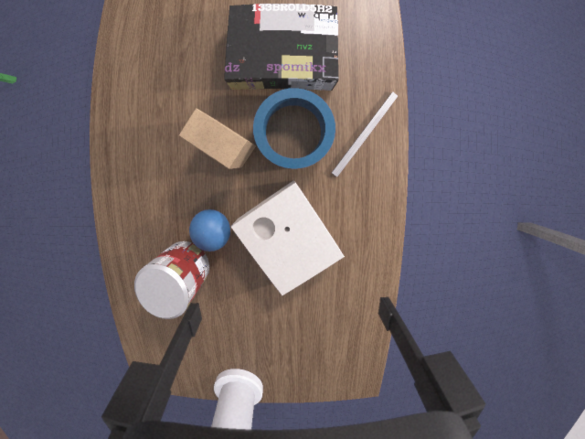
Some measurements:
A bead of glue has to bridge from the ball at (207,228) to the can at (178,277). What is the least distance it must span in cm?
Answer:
1
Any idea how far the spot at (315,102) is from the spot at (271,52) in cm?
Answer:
9
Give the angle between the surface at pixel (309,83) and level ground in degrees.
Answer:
90
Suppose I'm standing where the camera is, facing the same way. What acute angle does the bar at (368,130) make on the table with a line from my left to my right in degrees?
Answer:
53
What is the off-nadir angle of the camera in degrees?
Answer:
11
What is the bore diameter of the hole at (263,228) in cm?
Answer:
3
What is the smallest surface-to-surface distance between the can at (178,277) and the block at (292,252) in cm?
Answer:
7
